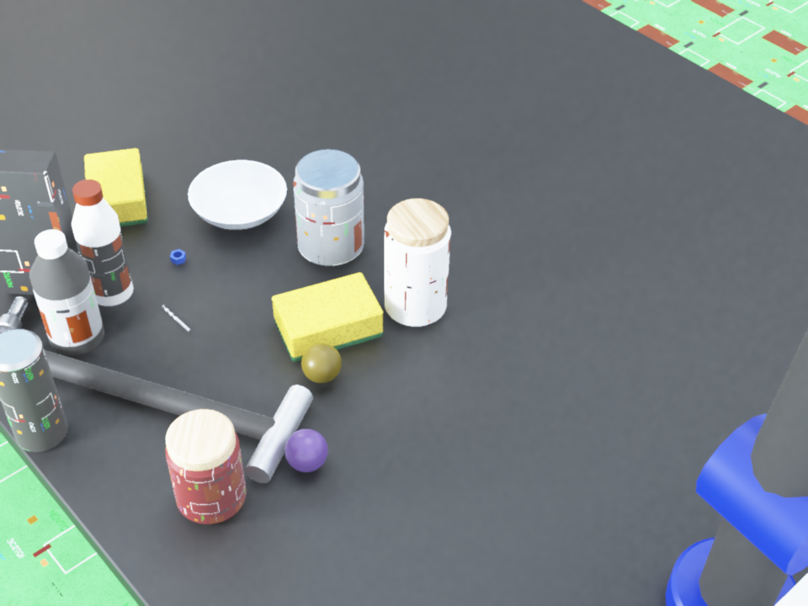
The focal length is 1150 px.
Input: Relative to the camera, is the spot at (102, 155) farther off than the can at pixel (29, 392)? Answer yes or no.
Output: yes
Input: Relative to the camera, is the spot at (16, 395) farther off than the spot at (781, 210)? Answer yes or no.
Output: no
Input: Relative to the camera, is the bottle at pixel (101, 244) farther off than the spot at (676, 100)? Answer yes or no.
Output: no
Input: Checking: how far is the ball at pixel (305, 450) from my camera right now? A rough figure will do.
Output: 113cm
